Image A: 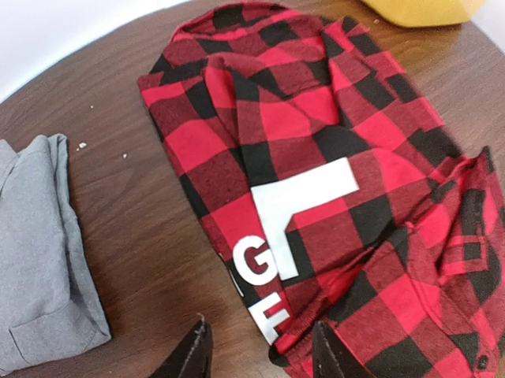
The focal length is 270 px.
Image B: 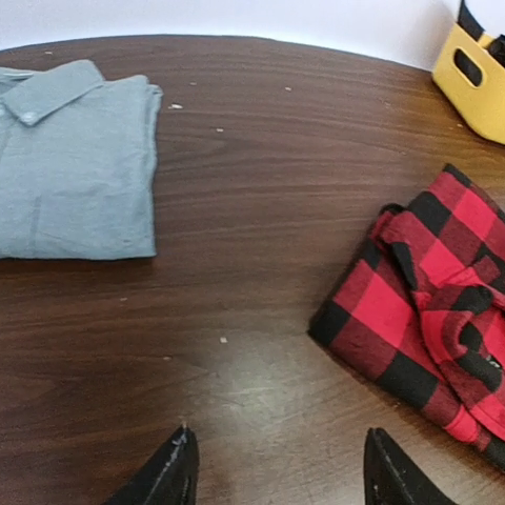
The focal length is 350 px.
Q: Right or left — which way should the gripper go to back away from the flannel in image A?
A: left
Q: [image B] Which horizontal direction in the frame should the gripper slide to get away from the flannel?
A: left
